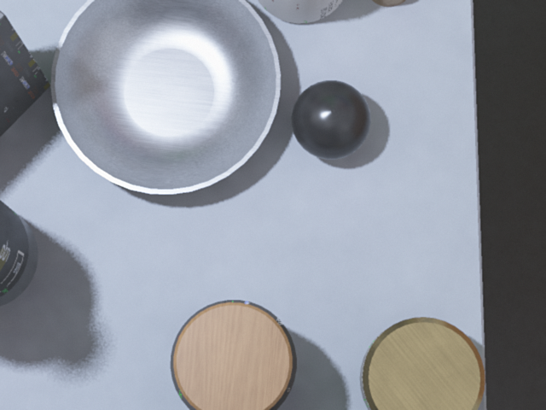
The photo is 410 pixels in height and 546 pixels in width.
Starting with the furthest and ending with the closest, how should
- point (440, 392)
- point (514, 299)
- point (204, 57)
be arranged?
point (514, 299) → point (204, 57) → point (440, 392)

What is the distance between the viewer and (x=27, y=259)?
0.952m

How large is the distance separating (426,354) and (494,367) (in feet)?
2.757

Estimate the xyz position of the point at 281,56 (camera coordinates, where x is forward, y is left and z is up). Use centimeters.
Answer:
(101.5, -0.7, 10.9)

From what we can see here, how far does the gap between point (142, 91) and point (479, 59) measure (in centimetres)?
90.4

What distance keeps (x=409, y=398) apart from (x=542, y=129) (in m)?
0.934

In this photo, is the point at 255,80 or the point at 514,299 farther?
the point at 514,299

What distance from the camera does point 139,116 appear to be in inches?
39.51

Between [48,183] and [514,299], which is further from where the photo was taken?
[514,299]

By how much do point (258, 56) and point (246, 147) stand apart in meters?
0.069

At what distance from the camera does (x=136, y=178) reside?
97.5 centimetres

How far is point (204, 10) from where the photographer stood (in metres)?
1.003

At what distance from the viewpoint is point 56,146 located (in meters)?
1.004

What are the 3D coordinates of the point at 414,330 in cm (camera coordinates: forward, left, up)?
(95.0, -9.8, -8.7)

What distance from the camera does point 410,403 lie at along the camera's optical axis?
94.3cm

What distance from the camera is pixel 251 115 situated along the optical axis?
0.991 meters

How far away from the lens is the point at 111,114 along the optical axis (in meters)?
1.003
